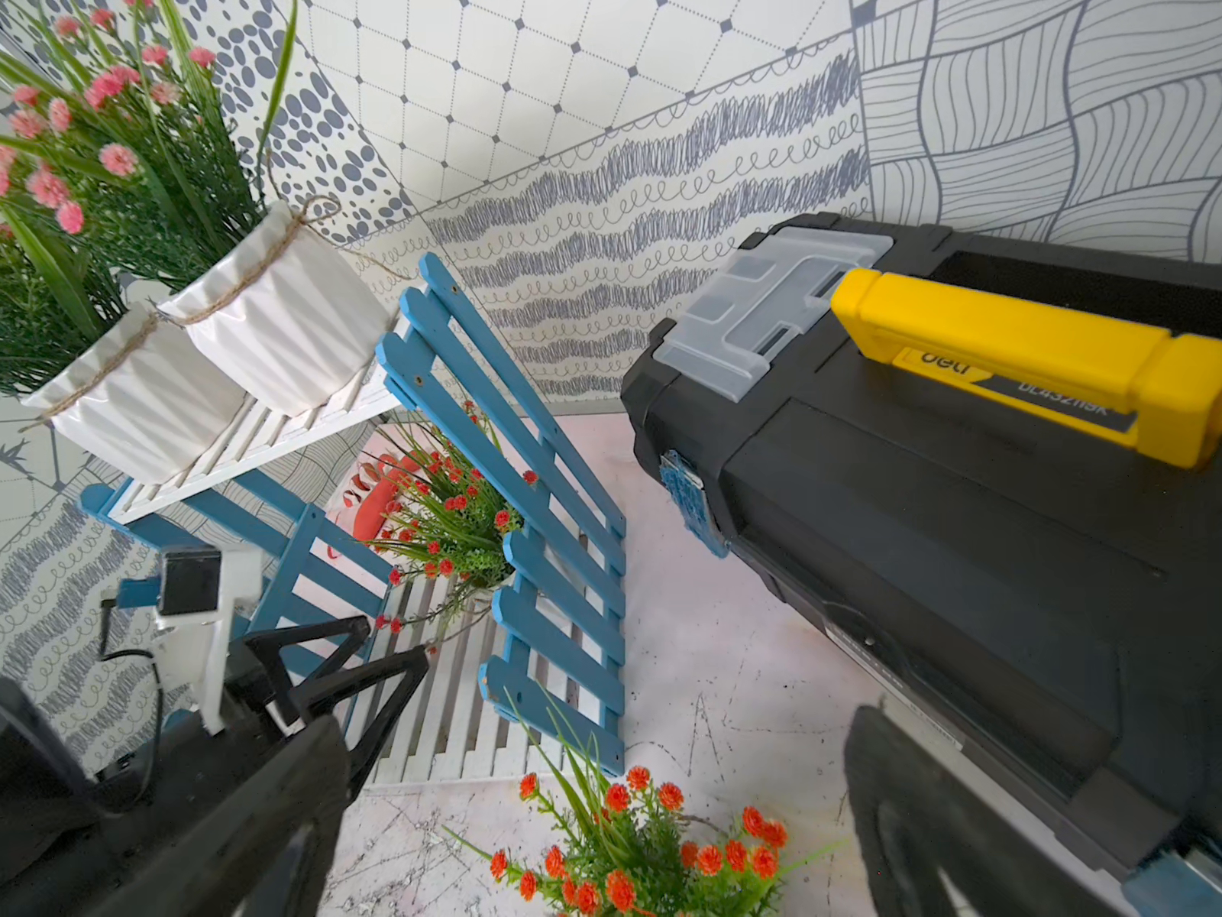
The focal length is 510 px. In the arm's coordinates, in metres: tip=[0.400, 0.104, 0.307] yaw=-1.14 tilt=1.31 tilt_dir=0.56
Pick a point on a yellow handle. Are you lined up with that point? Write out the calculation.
Yellow handle: pixel (1117, 380)
Where the gripper would land if lowered vertically: (763, 883)
Gap right in the image ~ 0.146 m
Gap up in the image ~ 0.091 m
Image right, in the arm's axes = (cos(yaw), sin(yaw)) = (cos(-1.14), sin(-1.14)) = (0.418, -0.909)
Image up, in the arm's axes = (-sin(yaw), cos(yaw)) = (0.909, 0.418)
Move = gap right * image right + gap up * image up = 0.146 * (0.418, -0.909) + 0.091 * (0.909, 0.418) = (0.144, -0.095) m
Goal = tip + move = (0.400, 0.104) + (0.144, -0.095) = (0.544, 0.009) m
Distance to move = sqrt(0.144**2 + (-0.095)**2) = 0.173 m
Lined up (within 0.02 m)? 0.173 >= 0.02, so no
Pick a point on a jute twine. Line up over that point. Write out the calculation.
Jute twine: pixel (298, 215)
Where the gripper would land if lowered vertically: (763, 883)
Gap right in the image ~ -0.148 m
Gap up in the image ~ 0.252 m
Image right, in the arm's axes = (cos(yaw), sin(yaw)) = (cos(-1.14), sin(-1.14)) = (0.418, -0.909)
Image up, in the arm's axes = (-sin(yaw), cos(yaw)) = (0.909, 0.418)
Move = gap right * image right + gap up * image up = -0.148 * (0.418, -0.909) + 0.252 * (0.909, 0.418) = (0.167, 0.240) m
Goal = tip + move = (0.400, 0.104) + (0.167, 0.240) = (0.567, 0.344) m
Distance to move = sqrt(0.167**2 + 0.240**2) = 0.292 m
Already lined up (within 0.02 m)? 0.292 >= 0.02, so no
